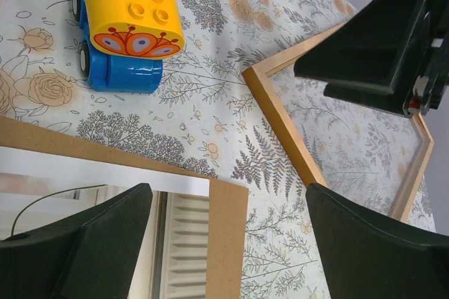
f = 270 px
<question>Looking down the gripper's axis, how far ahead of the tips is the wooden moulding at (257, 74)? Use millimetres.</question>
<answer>182 millimetres.</answer>
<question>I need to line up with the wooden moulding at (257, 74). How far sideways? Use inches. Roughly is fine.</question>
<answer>Right 1 inch.</answer>
